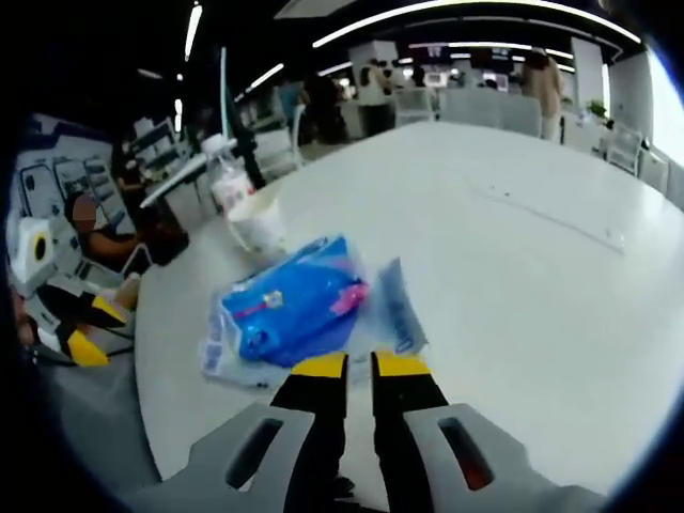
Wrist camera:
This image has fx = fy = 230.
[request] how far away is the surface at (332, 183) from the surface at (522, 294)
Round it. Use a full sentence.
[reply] The Euclidean distance from the surface at (522, 294) to the surface at (332, 183) measures 39 cm.
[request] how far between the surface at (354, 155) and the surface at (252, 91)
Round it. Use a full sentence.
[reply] The Euclidean distance from the surface at (354, 155) to the surface at (252, 91) measures 462 cm.
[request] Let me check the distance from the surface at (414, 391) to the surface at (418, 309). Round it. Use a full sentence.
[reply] The distance of the surface at (414, 391) from the surface at (418, 309) is about 13 cm.
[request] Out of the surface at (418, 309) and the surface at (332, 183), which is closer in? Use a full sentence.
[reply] In this photo, of the surface at (418, 309) and the surface at (332, 183), the one closer to the camera is the surface at (418, 309).
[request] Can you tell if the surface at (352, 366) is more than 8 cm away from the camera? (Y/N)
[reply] Y
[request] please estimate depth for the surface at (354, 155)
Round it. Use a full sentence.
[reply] The surface at (354, 155) appears at a camera distance of 59 cm.
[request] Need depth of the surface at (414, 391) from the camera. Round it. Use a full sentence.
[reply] Judging by eye, the surface at (414, 391) is 7 cm from the camera.
